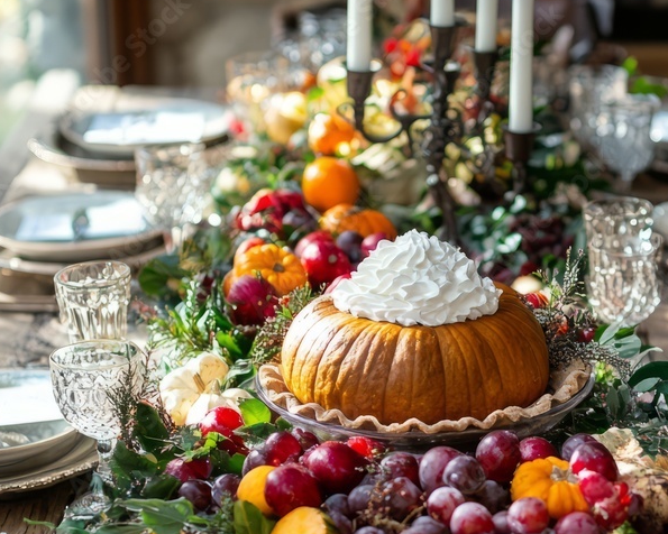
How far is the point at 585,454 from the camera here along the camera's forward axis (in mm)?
1044

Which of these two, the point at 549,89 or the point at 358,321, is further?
the point at 549,89

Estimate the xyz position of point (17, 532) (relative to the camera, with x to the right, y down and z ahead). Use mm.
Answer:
(-316, 266, 1250)

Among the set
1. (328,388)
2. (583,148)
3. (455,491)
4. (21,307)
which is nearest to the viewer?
(455,491)

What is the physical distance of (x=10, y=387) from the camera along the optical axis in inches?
59.6

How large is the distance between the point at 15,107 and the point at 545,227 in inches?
86.7

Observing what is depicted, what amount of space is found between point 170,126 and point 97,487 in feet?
5.23

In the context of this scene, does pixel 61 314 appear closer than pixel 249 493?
No

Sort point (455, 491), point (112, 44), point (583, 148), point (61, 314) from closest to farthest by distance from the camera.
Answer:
point (455, 491) → point (61, 314) → point (583, 148) → point (112, 44)

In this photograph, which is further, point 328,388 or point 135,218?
point 135,218

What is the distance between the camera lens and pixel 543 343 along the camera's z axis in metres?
1.24

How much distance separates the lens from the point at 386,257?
4.03 feet

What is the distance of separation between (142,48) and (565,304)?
3219 mm

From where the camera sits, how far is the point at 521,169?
169 centimetres

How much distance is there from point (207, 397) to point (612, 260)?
58cm

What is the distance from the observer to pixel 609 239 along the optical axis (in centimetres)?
157

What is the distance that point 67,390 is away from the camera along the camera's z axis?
1.19 metres

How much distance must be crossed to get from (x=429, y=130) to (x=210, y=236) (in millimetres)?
342

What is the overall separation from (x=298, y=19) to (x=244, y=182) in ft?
4.46

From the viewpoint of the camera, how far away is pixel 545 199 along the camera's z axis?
6.43 ft

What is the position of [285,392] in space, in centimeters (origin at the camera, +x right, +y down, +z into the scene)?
(-5, 13, 124)

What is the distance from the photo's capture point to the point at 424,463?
103 cm

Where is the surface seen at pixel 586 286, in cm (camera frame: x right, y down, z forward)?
(34, 3, 167)
